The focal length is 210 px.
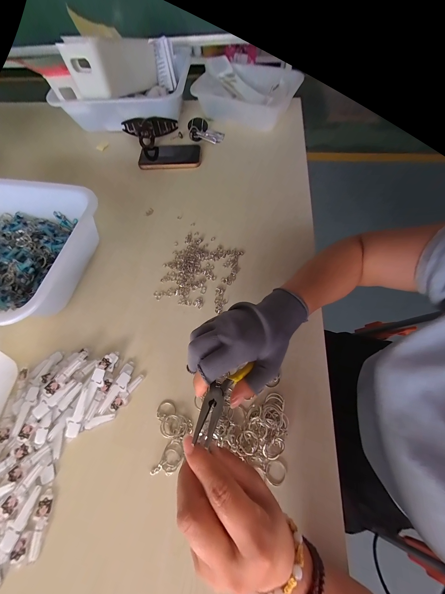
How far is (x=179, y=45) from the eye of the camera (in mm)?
547

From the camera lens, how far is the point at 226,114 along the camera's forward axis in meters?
0.530

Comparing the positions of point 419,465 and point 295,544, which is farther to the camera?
point 419,465

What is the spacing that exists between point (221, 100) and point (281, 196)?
0.973ft

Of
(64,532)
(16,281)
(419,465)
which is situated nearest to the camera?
(419,465)

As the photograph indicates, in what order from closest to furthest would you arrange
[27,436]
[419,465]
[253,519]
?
1. [253,519]
2. [419,465]
3. [27,436]

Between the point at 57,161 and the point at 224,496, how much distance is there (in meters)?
0.941

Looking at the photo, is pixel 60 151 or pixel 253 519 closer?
pixel 253 519

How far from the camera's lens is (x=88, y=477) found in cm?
25.9

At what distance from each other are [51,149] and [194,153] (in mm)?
521

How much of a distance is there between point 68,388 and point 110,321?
0.105 metres

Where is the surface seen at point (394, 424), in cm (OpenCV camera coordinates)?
(20.6, 15.3, 24.9)

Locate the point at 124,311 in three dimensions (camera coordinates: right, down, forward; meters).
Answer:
(-0.164, 0.024, 0.348)

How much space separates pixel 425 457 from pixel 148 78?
0.933 m

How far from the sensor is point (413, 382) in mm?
236

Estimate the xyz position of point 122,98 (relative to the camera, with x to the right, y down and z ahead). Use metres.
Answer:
(-0.244, -0.485, 0.507)

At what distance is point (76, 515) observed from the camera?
0.246m

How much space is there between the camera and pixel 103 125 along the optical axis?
22.65 inches

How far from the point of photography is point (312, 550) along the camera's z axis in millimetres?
179

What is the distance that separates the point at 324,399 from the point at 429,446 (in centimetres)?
10.2

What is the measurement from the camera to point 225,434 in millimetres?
259

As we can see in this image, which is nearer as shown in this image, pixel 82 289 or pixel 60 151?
pixel 82 289

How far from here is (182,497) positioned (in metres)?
0.139
